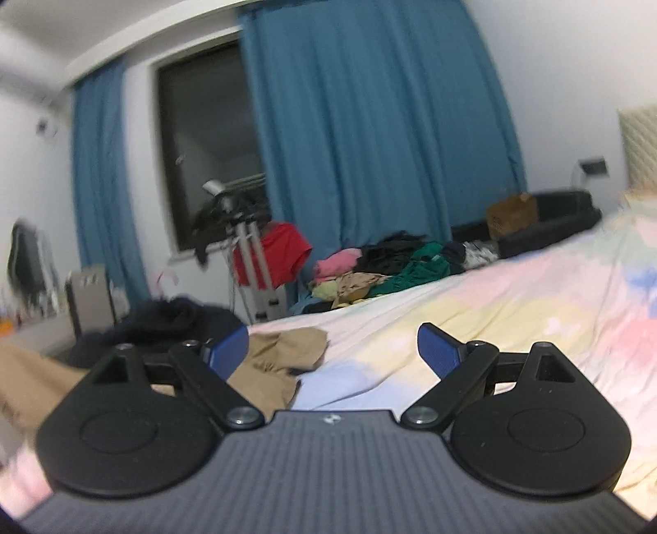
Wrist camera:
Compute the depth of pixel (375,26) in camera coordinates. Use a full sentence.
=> Pixel (375,26) sits 1.562 m from the camera.
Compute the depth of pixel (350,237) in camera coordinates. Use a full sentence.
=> Pixel (350,237) sits 1.662 m from the camera.
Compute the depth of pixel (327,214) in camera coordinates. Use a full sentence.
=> Pixel (327,214) sits 1.641 m from the camera.
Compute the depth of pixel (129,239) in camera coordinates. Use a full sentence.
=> Pixel (129,239) sits 1.673 m from the camera.
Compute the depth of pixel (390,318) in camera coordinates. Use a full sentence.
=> Pixel (390,318) sits 0.580 m from the camera.
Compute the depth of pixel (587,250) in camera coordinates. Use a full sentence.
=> Pixel (587,250) sits 0.550 m from the camera.
